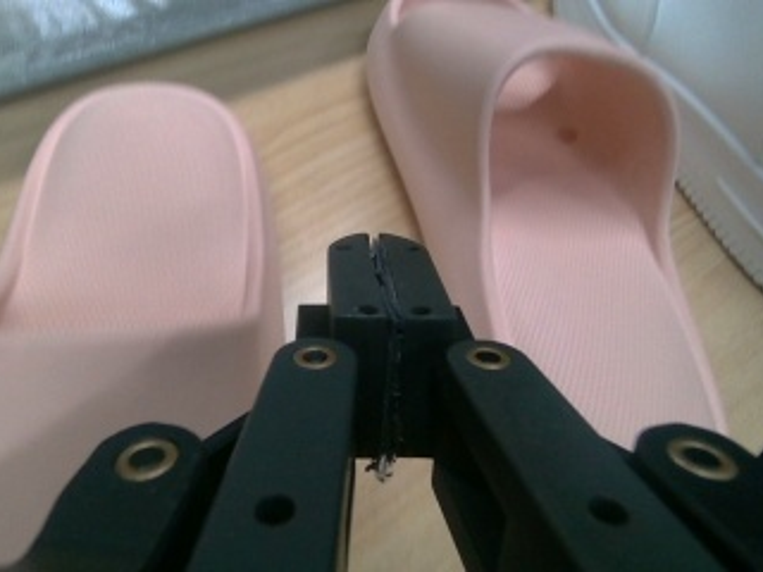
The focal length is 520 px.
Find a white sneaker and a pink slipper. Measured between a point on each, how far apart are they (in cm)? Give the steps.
White sneaker: pixel (745, 53), depth ≈ 22.9 cm
Pink slipper: pixel (525, 115), depth ≈ 25.0 cm
Difference in the image plane ≈ 9.3 cm
Depth difference = 25.0 − 22.9 = 2.1 cm
Distance = √(difference in the image plane² + depth difference²) = √(9.3² + 2.1²) = 9.5 cm
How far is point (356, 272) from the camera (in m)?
0.099
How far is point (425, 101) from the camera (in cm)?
21.2
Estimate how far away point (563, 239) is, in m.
0.202
